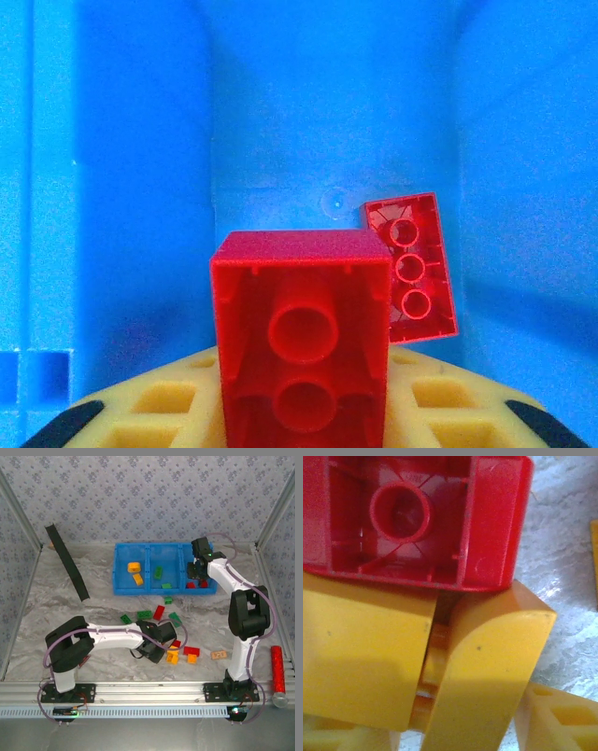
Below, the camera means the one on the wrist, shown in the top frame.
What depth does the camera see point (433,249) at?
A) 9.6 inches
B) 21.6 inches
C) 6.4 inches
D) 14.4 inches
C) 6.4 inches
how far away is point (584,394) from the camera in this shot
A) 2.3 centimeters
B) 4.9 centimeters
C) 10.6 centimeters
C) 10.6 centimeters
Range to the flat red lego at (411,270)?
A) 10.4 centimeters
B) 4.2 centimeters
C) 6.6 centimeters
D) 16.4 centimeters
D) 16.4 centimeters
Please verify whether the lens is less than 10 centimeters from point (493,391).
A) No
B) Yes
B) Yes
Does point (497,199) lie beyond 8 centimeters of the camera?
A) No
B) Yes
B) Yes
